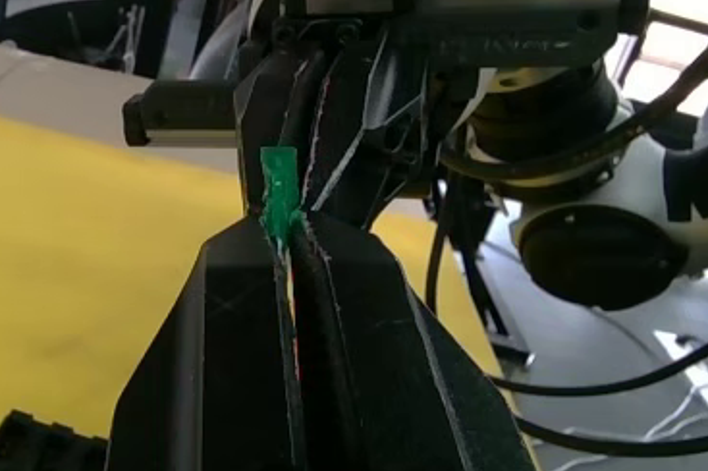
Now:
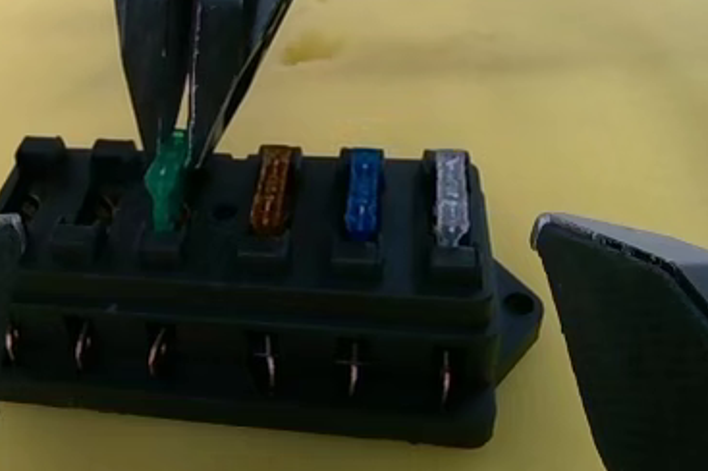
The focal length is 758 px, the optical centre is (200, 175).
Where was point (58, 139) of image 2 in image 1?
[31, 416]
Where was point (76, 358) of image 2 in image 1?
out of view
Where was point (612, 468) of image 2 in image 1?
on the gripper
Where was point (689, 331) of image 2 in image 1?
on the gripper
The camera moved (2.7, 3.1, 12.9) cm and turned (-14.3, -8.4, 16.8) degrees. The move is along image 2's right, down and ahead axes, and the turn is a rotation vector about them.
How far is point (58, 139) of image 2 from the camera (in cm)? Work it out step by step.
In image 1: (31, 416)
Lens distortion: small
With the camera's turn undone = (31, 416) rotated by (14.3, 8.4, -16.8) degrees = (194, 239)
Parallax in x = 194 - 58 = 136 px
Pixels from centre = 194 - 200 = -6 px
Depth = (focal length * move right - pixels from centre * move ahead) / parallax = (758 * 2.7 - (-6) * 12.9) / 136 = (2046.6 - (-77.4)) / 136 = 2124 / 136 = 15.6 cm
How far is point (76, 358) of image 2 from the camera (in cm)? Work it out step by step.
In image 1: out of view, so can't triangulate
Depth: about 13.4 cm
